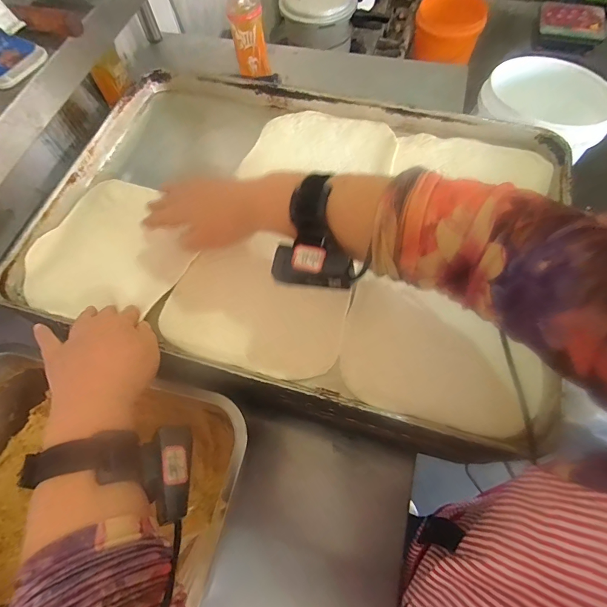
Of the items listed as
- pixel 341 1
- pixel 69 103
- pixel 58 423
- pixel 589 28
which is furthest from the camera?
pixel 589 28

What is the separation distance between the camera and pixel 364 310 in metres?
0.389

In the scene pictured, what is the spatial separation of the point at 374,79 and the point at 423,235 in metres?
0.784

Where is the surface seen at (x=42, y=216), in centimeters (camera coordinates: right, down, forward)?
(-31.5, -10.6, 45.6)

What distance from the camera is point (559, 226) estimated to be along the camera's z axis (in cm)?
21.4

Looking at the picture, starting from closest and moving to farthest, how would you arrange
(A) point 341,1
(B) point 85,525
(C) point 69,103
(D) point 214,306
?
1. (B) point 85,525
2. (D) point 214,306
3. (C) point 69,103
4. (A) point 341,1

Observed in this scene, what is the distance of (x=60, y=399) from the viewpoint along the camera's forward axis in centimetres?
28.2

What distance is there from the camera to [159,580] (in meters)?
0.222

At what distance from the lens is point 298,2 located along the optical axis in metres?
1.315

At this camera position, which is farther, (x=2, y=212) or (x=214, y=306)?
(x=2, y=212)

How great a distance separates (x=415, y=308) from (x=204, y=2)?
1.279m

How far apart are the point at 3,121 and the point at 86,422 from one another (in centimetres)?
35.8

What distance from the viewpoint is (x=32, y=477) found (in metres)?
0.248

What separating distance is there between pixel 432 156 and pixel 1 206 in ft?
2.557

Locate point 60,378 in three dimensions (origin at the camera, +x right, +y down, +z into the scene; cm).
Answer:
(-19.3, 6.0, 29.8)

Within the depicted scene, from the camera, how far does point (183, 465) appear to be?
0.294 metres

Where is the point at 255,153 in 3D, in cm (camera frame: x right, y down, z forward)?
(-6.2, -19.8, 48.6)

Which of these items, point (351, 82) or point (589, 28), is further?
point (589, 28)

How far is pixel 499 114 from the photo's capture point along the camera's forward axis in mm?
867

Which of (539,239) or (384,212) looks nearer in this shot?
(539,239)

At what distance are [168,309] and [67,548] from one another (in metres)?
0.237

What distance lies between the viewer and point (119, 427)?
0.269m

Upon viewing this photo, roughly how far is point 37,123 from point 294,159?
30.2 centimetres
